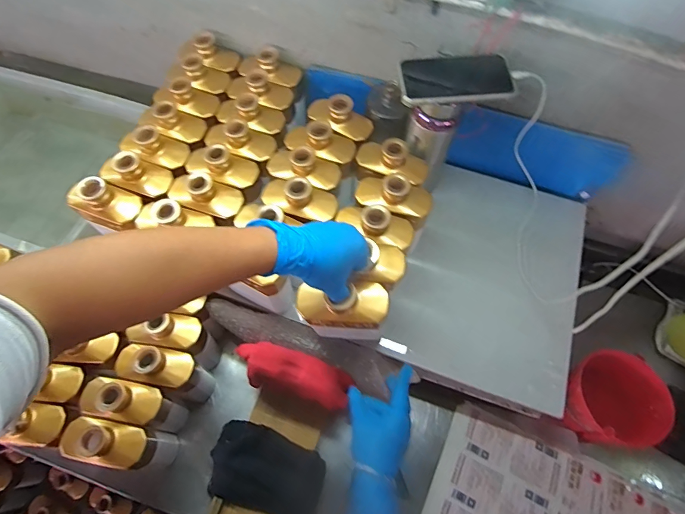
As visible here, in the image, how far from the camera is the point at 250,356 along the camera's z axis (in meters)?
0.60

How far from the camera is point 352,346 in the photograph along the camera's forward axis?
2.003 feet

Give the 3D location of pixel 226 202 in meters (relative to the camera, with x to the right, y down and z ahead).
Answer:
(-0.171, -0.080, 0.573)

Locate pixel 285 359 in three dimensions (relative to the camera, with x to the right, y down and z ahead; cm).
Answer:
(-8.6, 15.2, 58.2)

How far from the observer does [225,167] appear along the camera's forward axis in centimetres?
58.8

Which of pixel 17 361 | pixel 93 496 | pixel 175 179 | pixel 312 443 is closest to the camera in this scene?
pixel 17 361

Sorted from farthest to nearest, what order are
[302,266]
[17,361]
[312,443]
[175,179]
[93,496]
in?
[93,496] → [312,443] → [175,179] → [302,266] → [17,361]

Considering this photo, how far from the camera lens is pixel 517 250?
66.4 centimetres

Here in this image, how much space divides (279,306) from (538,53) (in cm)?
52.8

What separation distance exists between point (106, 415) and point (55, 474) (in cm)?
68.2

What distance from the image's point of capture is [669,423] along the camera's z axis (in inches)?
23.40

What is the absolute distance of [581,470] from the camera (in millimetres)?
645

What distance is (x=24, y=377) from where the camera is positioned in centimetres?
21.9

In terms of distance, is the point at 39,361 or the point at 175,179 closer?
the point at 39,361

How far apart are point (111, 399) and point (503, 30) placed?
2.392 ft

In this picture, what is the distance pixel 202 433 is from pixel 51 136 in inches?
28.22

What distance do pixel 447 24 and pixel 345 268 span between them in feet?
1.27

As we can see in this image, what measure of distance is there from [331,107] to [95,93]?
0.61m

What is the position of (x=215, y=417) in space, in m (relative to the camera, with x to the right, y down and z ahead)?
(-0.225, 0.284, 0.692)

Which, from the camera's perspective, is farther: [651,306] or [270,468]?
[651,306]

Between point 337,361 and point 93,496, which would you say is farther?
point 93,496

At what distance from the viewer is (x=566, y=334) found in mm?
625

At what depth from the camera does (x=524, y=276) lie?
0.65m
